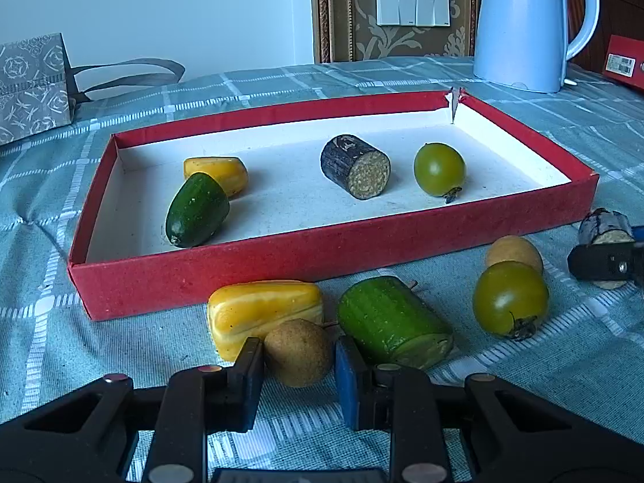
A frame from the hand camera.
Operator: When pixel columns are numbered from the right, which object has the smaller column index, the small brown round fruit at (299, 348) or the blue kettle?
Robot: The blue kettle
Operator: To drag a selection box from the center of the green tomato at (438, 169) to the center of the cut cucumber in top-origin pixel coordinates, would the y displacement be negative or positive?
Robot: Positive
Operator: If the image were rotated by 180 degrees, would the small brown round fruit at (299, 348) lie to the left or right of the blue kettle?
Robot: Right
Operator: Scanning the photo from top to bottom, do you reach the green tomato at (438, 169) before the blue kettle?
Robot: No
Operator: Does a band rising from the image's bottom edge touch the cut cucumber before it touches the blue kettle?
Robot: Yes
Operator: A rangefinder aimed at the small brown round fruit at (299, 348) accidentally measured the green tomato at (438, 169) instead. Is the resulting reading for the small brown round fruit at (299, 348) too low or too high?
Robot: Too high
